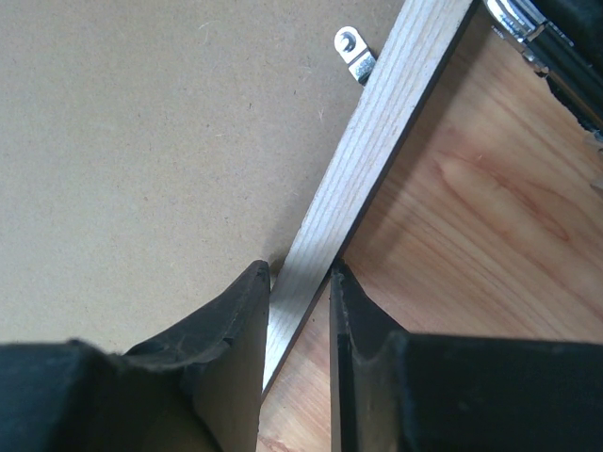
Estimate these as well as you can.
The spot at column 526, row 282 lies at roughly 5.0 in from the camera.
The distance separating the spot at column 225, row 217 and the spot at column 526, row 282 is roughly 4.3 in.
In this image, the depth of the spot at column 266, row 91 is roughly 5.4 in.
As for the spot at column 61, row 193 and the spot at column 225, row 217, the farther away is the spot at column 61, row 193.
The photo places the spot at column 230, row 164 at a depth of 6.0 in.
